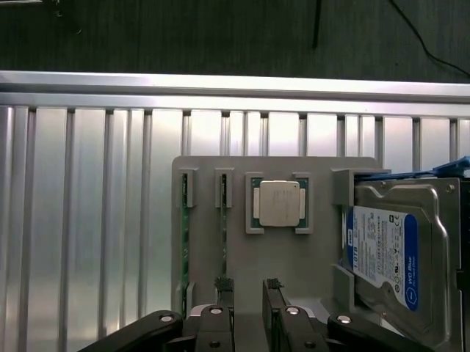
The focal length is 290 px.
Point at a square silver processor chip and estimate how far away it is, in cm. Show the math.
Pixel: (280, 196)
Edge pixels: (280, 181), (280, 226)
Span in the image = 226 − 181 = 45 px
True span ≈ 4.2 cm
Depth = focal length × true span ÷ span in the image = 290 × 4.2 ÷ 45 = 27.1 cm
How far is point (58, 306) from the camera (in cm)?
28.6
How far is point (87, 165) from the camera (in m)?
0.292
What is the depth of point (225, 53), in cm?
114.5
